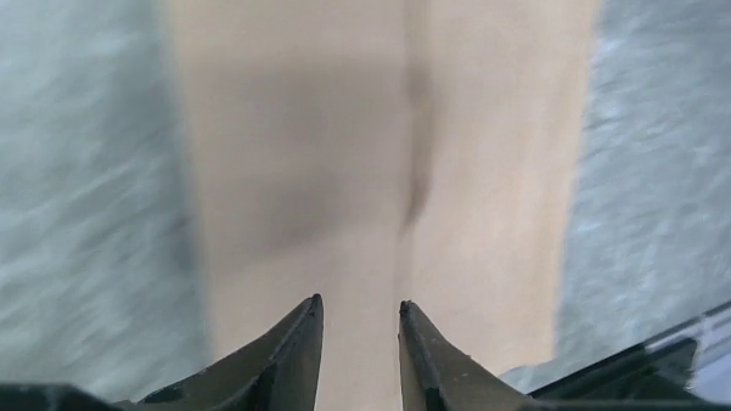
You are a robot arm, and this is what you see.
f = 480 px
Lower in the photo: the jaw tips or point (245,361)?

point (245,361)

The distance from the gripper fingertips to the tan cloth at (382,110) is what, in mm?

110 millimetres

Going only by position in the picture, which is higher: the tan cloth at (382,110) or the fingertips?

the tan cloth at (382,110)

